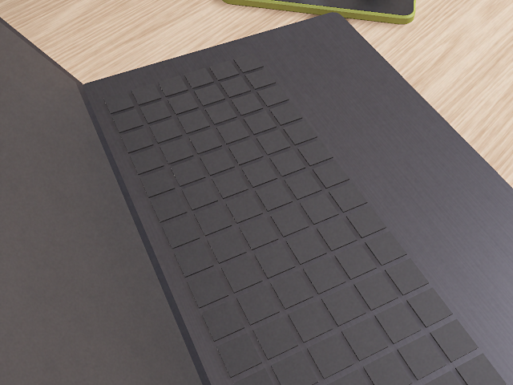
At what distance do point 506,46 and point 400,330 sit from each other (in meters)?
0.27

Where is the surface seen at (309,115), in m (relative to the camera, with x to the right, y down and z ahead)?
(0.035, -0.050, 0.349)

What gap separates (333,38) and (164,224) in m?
0.20

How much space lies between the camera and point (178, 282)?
0.27 m

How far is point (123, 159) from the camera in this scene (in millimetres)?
325

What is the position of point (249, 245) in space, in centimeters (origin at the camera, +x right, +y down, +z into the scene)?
(-0.4, 2.8, 28.7)

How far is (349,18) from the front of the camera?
0.44m

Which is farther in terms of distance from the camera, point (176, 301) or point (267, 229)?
point (267, 229)

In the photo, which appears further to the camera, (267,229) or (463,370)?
(267,229)

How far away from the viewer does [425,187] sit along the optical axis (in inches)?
12.32

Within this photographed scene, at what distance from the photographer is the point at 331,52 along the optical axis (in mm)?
389

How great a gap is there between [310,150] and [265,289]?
0.10m

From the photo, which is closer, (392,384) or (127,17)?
(392,384)

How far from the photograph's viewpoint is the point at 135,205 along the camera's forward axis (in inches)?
11.94

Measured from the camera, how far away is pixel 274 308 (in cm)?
26.4

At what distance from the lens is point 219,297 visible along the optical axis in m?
0.27

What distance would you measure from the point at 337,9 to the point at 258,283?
0.845 feet
